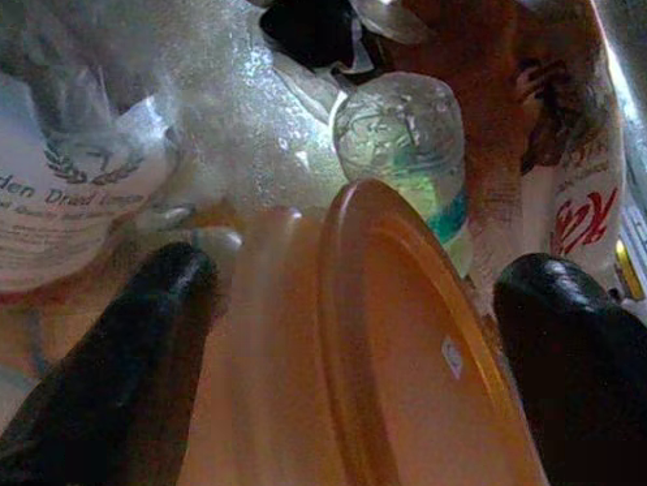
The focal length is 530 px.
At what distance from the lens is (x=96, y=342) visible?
67mm

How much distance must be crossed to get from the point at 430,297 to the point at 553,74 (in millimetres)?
148

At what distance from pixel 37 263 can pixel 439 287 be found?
0.468 feet

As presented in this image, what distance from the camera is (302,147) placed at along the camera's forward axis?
0.25m

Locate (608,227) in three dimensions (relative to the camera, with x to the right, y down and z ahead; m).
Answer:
(0.189, -0.010, 0.347)

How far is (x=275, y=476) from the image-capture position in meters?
0.09

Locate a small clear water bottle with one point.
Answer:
(410, 147)

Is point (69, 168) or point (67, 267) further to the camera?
point (67, 267)

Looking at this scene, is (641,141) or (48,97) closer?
(48,97)

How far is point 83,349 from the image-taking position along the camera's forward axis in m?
0.07

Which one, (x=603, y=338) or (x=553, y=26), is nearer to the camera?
(x=603, y=338)

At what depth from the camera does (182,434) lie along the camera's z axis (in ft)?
0.27

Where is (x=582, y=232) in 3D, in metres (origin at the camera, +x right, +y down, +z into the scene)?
(0.165, -0.007, 0.334)

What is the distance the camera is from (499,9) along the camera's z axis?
0.25m

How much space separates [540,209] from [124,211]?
201 mm

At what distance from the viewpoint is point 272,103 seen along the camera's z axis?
24.6 centimetres

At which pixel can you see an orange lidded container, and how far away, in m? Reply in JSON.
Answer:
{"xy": [380, 424], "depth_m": 0.087}

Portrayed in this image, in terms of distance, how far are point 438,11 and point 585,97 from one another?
3.64 inches

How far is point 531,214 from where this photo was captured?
0.27 metres
